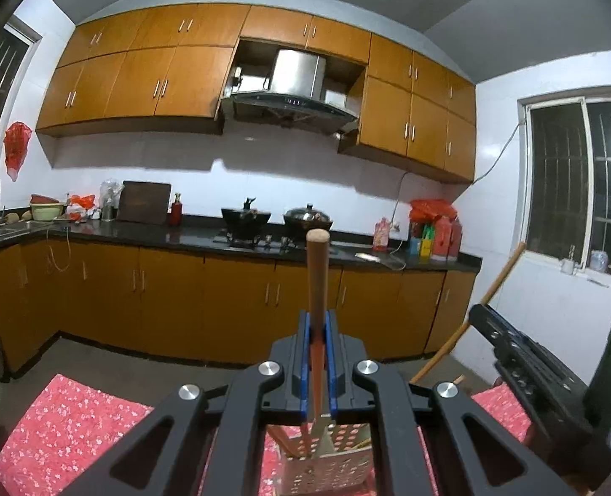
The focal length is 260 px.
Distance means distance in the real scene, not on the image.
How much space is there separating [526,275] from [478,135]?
1.266m

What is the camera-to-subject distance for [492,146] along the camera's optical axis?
5.243 ft

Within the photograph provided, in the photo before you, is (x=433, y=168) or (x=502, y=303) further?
(x=433, y=168)

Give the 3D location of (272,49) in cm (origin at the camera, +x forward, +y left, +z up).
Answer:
(140.1, 24.3, 137.5)

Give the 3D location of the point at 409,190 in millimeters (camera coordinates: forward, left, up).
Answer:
(2101, -903, 512)

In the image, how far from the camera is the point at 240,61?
154.1 cm

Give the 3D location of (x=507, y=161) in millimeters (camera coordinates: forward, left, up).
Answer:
(1456, -1537, 686)

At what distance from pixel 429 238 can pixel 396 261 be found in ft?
2.035

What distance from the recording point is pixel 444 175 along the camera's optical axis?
189.0 centimetres

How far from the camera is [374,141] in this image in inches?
62.10

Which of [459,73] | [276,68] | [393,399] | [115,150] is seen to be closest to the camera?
[393,399]

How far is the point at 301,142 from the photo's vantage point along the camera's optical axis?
184.4cm

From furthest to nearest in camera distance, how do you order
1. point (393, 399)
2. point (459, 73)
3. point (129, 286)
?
point (459, 73) > point (129, 286) > point (393, 399)

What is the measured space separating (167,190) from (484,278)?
2467mm

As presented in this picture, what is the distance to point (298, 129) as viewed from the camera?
1.820 meters

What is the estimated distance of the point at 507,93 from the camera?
1.339 metres

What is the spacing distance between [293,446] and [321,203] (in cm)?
184.0

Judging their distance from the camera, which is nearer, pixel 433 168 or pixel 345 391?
pixel 345 391

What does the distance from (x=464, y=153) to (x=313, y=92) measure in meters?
1.314

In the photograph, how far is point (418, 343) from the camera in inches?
66.96

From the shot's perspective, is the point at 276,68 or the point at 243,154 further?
the point at 243,154

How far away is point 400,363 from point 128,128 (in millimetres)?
2678

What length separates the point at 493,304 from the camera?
4.984 ft
